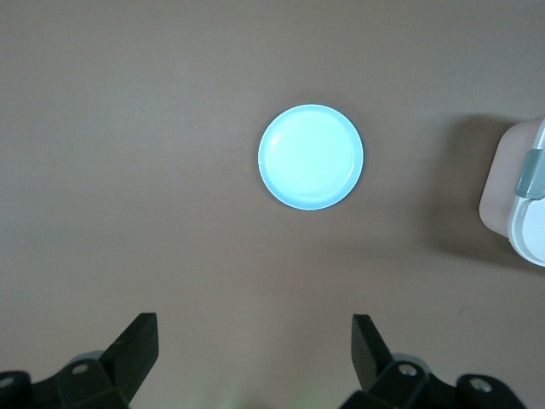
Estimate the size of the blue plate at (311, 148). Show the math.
Physical span ≈ 18.6 cm
Opposite edges: (310, 105), (310, 210)
Span in the image = 210 − 105 = 105 px
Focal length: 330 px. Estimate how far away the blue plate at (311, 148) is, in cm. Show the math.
Depth = focal length × physical span / span in the image = 330 × 18.6 / 105 = 58.5 cm
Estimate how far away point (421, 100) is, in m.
0.576
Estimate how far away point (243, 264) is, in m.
0.644
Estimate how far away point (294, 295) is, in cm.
64.6
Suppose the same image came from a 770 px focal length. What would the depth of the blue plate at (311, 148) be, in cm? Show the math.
Depth = focal length × physical span / span in the image = 770 × 18.6 / 105 = 136.4 cm
